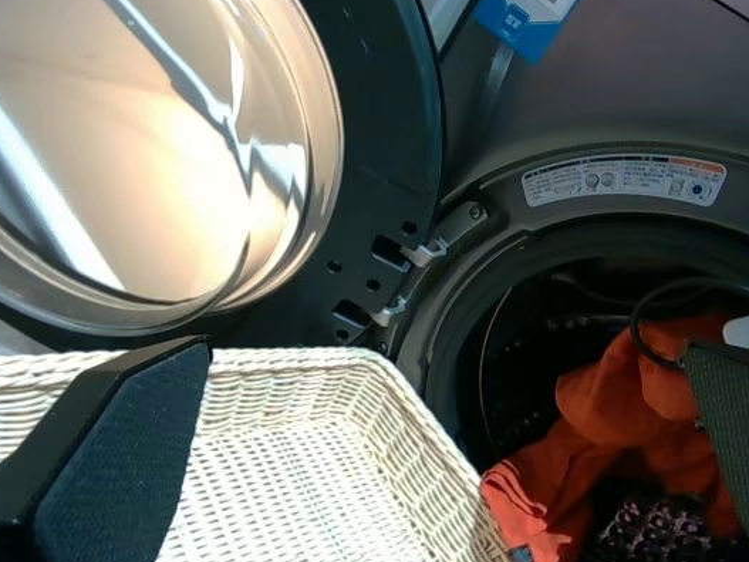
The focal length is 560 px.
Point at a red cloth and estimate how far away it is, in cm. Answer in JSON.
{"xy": [630, 410], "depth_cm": 38.8}
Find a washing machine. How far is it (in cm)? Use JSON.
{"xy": [317, 151], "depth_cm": 35.2}
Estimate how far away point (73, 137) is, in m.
0.34
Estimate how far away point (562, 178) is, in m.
0.36
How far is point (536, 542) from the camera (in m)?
0.41
